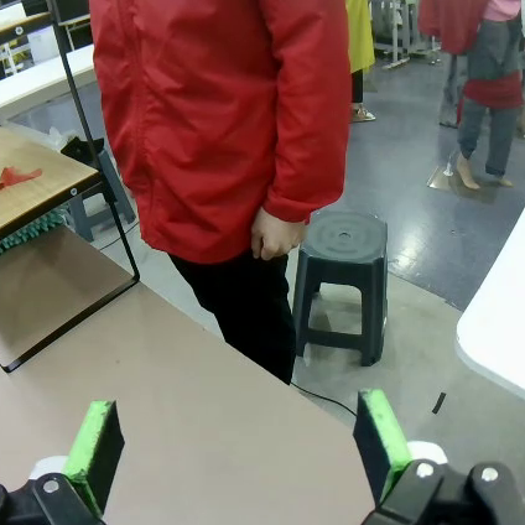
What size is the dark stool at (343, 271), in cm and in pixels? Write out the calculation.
Physical span ≈ 43.7 cm
Edge pixels: (336, 346), (349, 212)
Span in pixels = sqrt((349 - 336)^2 + (346 - 212)^2) = 135 px
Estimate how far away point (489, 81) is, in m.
1.755
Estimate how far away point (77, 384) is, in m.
0.458
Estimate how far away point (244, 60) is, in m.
0.490
